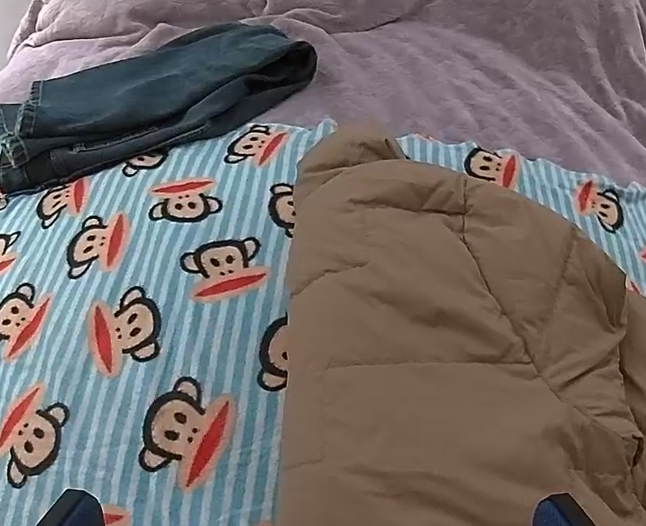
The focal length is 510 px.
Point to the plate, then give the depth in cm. No plate in view, so I can't say.
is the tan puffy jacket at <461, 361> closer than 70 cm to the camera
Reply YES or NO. YES
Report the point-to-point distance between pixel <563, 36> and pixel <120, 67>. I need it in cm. About 71.7 cm
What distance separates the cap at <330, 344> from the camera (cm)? I don't see any cap in this image.
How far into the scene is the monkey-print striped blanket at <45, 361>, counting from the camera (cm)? About 39.4 cm
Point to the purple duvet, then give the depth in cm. <477, 28>, 85.5 cm
